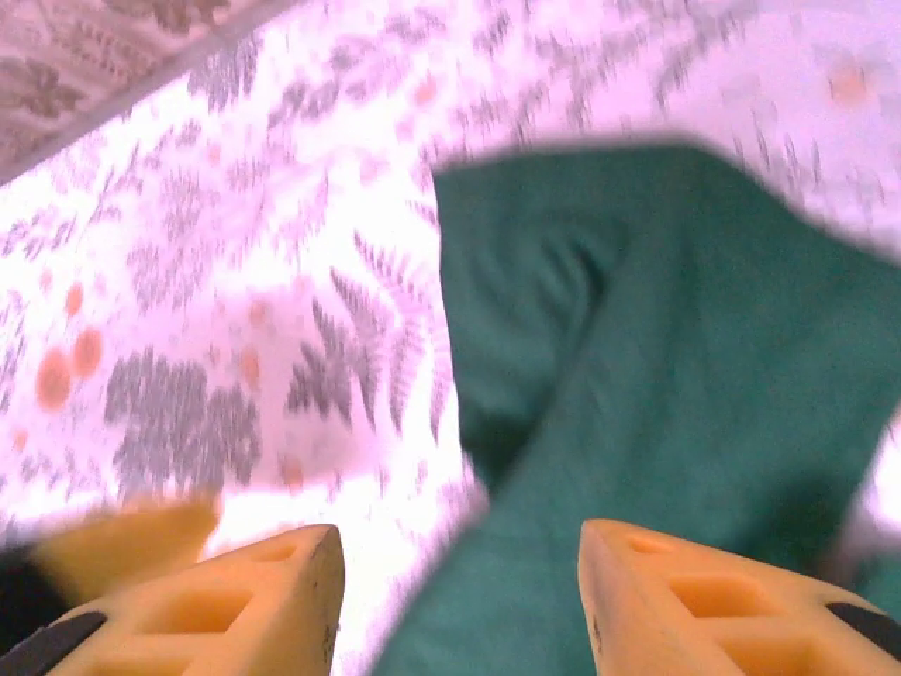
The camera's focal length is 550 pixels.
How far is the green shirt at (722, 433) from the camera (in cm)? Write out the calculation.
Physical size ≈ 13.2 cm
Endpoints: (459, 400), (874, 453)
Size in pixels = √((874 - 459)² + (453 - 400)²) = 418 px
Depth = focal length · physical size / size in pixels = 550 · 13.2 / 418 = 17.4 cm
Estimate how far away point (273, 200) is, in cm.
27.2
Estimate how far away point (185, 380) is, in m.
0.29
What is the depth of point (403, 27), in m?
0.24
